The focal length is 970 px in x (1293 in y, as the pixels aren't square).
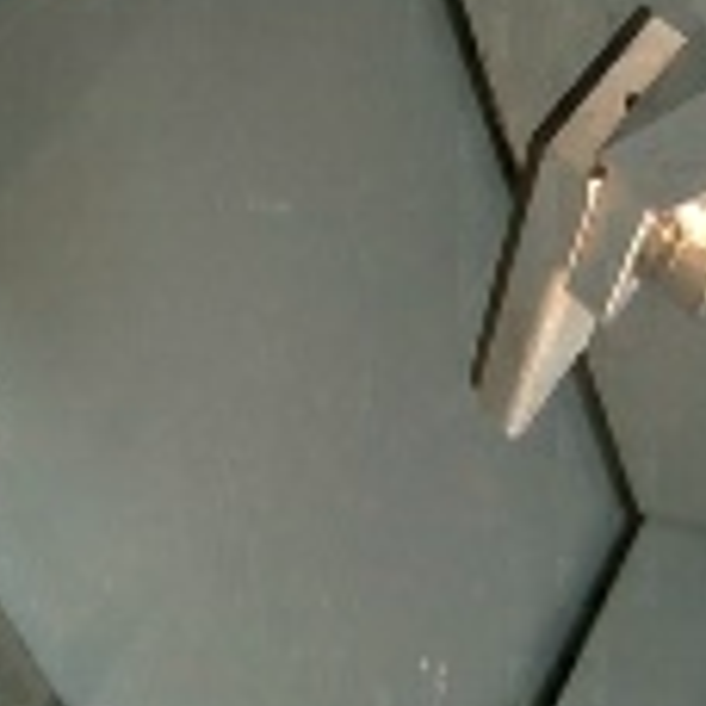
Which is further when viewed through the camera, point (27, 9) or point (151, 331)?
point (151, 331)

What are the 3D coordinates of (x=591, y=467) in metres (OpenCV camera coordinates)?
(0.092, 0.033, 0.390)

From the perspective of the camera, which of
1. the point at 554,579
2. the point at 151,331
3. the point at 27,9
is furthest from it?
the point at 554,579

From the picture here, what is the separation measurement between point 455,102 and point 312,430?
103mm

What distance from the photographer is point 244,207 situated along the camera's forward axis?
0.273 m

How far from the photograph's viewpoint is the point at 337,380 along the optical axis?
298 millimetres

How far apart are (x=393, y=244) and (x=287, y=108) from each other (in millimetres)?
52

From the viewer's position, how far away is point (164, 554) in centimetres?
25.7

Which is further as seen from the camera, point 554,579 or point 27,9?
point 554,579

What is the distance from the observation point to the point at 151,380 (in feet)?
0.831

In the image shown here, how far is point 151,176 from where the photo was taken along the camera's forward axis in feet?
0.827

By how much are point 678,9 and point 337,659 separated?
192 mm

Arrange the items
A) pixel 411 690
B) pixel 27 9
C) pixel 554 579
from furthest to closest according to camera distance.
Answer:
pixel 554 579
pixel 411 690
pixel 27 9

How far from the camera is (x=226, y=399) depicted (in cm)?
27.0

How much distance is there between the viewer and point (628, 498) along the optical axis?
1.336 feet

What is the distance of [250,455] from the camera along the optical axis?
277 mm

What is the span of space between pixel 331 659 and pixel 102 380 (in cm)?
10.3

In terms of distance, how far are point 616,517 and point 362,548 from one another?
14.0 centimetres

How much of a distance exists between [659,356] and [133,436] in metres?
0.209

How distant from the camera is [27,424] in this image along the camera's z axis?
229mm

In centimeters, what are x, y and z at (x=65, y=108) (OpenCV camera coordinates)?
(-7.2, -4.6, 23.4)

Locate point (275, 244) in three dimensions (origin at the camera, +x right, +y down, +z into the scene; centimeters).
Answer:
(-2.3, -2.4, 28.1)

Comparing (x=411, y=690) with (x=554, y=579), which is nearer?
(x=411, y=690)
